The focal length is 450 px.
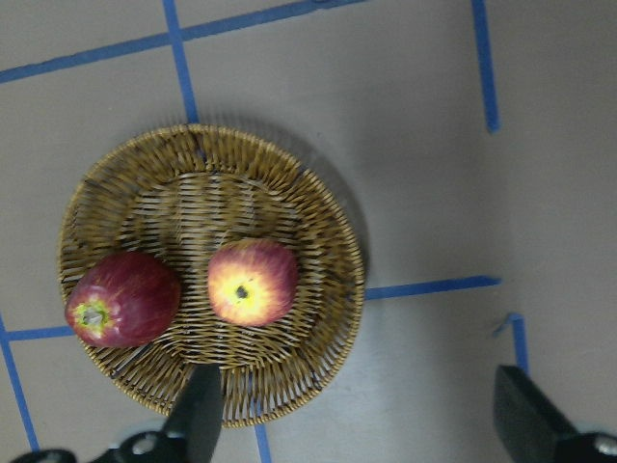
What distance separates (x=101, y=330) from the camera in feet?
1.07

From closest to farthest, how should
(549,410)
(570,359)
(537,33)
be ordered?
(549,410), (537,33), (570,359)

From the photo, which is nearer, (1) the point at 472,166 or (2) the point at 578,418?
(1) the point at 472,166

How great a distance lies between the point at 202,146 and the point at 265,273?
0.374ft

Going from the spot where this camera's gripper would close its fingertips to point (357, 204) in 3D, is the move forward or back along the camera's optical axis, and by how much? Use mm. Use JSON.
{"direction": "forward", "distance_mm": 214}

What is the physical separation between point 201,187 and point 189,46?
11.3 cm

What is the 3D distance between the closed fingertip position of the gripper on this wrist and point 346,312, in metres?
0.20

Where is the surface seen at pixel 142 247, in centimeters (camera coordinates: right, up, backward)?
(-15.2, -1.4, -39.2)

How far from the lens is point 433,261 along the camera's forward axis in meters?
0.38

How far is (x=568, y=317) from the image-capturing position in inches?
14.68

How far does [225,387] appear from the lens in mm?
397

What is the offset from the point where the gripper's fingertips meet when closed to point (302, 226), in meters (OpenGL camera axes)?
(-0.023, 0.043, -0.216)

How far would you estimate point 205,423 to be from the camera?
0.401 ft

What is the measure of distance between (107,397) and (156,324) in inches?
5.84

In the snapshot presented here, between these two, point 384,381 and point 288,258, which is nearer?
point 288,258

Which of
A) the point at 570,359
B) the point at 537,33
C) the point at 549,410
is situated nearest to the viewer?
the point at 549,410

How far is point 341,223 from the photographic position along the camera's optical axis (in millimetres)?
337

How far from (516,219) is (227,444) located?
0.33m

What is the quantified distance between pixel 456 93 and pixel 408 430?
0.968 ft

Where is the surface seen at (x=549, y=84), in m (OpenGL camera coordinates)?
(0.176, 0.111, -0.340)

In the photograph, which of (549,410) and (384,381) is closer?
(549,410)

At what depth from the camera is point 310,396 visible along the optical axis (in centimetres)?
36.4

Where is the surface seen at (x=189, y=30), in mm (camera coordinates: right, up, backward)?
(-101, 160, -359)

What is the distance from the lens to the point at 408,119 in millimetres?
355

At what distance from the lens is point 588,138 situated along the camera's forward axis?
0.34m

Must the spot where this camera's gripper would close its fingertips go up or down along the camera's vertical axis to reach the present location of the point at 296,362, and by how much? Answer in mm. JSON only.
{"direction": "down", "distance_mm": 74}

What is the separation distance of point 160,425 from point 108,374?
0.09 m
